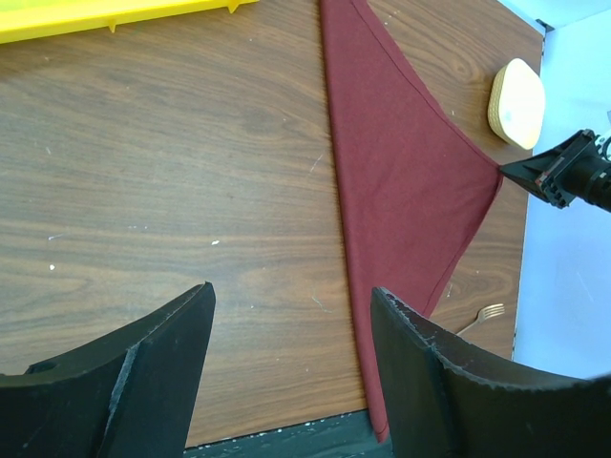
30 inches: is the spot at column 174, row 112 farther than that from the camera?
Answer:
No.
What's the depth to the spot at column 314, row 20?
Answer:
Approx. 18.2 inches.
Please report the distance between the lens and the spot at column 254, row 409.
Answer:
Approx. 17.6 inches.
